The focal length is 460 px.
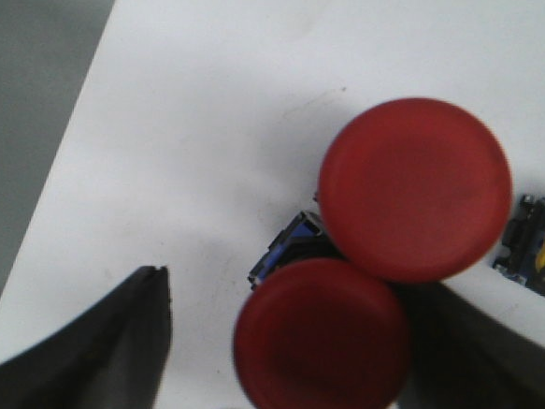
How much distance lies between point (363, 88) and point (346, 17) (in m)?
0.027

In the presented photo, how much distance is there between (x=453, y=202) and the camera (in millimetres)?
97

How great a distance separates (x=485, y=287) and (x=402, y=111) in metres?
0.103

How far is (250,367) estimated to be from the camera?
0.339ft

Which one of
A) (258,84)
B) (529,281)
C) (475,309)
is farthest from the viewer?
(258,84)

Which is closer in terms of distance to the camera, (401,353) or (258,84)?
(401,353)

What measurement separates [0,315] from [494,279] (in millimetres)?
191

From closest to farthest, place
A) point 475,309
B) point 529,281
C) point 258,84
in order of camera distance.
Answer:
point 475,309
point 529,281
point 258,84

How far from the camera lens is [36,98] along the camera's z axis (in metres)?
1.004

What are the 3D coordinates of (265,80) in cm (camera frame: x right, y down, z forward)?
(-0.3, -4.7, 17.1)

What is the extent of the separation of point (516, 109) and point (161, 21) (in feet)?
0.442

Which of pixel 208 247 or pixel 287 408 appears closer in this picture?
pixel 287 408

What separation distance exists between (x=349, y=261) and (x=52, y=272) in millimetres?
129

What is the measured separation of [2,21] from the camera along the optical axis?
99.2 cm

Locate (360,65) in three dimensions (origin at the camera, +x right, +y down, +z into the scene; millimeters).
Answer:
(32, -51, 168)

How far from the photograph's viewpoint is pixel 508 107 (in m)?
0.166

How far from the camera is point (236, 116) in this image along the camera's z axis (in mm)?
172

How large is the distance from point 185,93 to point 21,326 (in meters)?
0.112

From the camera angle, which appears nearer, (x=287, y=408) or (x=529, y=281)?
(x=287, y=408)

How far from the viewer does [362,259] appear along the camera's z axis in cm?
10.0

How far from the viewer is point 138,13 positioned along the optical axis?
6.75 inches

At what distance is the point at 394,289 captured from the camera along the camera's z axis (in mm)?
105

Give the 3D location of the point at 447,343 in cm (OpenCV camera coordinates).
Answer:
(3.3, 2.6, 8.8)
